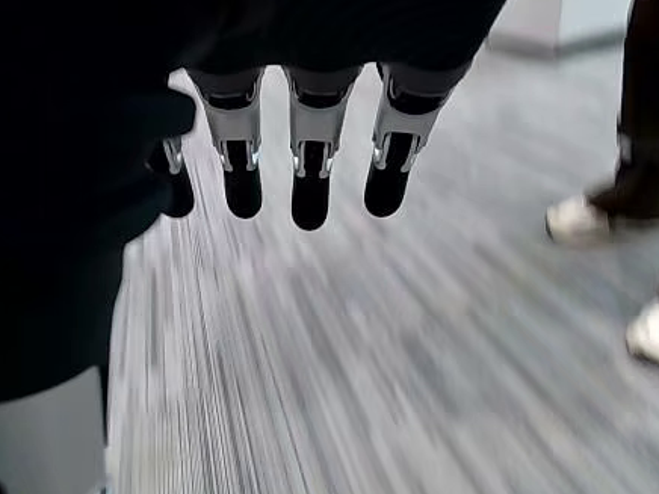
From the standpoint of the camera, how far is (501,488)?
60.2 centimetres

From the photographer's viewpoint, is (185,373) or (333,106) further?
(185,373)

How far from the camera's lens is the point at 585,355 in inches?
30.48

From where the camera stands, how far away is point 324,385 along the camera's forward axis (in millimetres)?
783

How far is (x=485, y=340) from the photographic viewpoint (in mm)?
827

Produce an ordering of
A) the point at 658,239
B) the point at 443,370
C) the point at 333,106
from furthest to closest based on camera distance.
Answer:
the point at 658,239, the point at 443,370, the point at 333,106

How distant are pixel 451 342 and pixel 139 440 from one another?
1.843 feet

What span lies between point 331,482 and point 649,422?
44.7 centimetres

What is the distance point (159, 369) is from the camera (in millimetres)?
875

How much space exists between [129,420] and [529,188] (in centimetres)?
104.1

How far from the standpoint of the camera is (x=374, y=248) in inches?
43.66

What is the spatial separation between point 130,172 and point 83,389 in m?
0.03

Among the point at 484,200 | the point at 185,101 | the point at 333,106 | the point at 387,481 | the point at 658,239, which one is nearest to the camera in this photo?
the point at 185,101

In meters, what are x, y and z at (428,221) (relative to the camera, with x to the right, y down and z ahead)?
(0.233, -0.057, 1.169)

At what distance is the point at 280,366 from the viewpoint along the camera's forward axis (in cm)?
83.3

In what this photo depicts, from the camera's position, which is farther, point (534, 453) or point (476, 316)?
point (476, 316)

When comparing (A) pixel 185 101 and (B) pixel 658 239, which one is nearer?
(A) pixel 185 101

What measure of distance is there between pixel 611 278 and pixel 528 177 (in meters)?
0.41

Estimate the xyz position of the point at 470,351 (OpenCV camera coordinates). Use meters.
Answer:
(0.239, 0.179, 0.810)

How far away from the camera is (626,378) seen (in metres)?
0.73

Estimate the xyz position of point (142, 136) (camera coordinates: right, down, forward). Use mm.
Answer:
(-25, -14, 63)

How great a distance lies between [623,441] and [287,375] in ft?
1.64

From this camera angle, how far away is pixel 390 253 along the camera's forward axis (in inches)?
42.53
